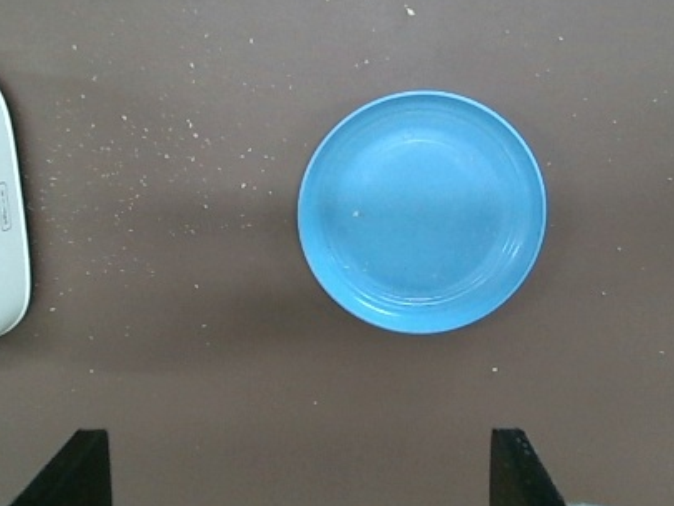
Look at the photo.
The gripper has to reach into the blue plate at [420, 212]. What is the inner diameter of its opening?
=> about 185 mm
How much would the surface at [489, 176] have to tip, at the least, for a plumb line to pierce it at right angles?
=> about 10 degrees
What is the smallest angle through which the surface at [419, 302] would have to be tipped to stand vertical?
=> about 66 degrees
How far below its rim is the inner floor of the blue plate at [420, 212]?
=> about 17 mm
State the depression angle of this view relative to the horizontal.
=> about 75 degrees
